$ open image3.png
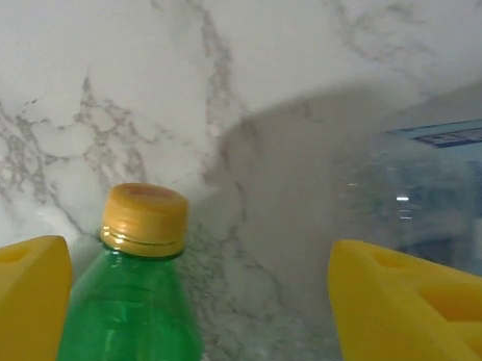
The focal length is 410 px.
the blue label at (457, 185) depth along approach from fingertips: 45 millimetres
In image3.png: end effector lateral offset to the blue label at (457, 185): Right 89 millimetres
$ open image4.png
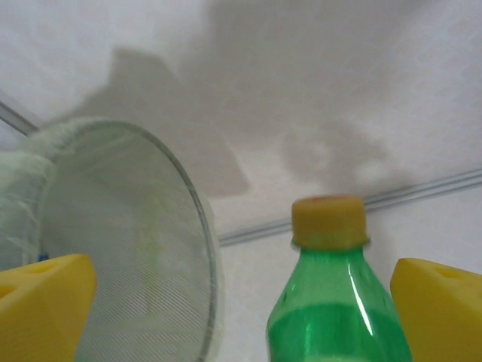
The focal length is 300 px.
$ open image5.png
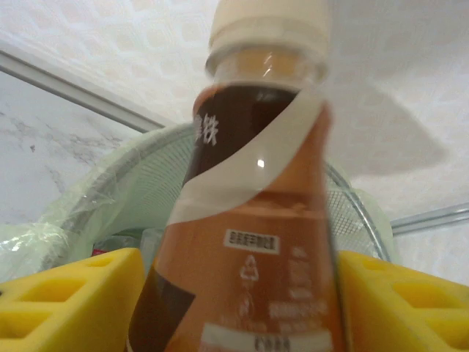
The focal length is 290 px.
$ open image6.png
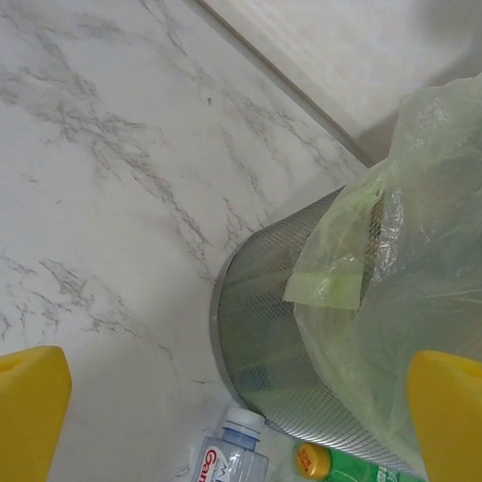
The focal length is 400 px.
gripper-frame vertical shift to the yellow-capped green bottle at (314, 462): Down 265 millimetres
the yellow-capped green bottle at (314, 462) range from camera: 349 millimetres
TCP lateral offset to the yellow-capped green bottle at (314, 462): Right 67 millimetres
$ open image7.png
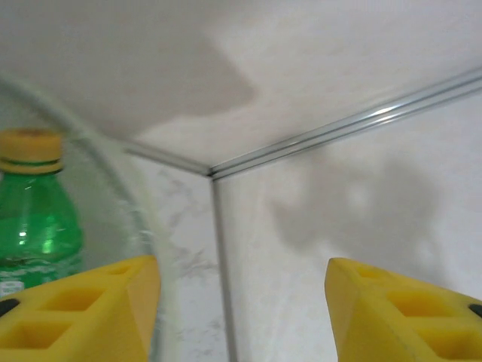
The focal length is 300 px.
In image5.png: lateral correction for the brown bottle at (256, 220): Right 5 millimetres
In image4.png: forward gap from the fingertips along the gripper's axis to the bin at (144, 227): 255 millimetres
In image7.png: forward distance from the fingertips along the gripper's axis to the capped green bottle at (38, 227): 65 millimetres
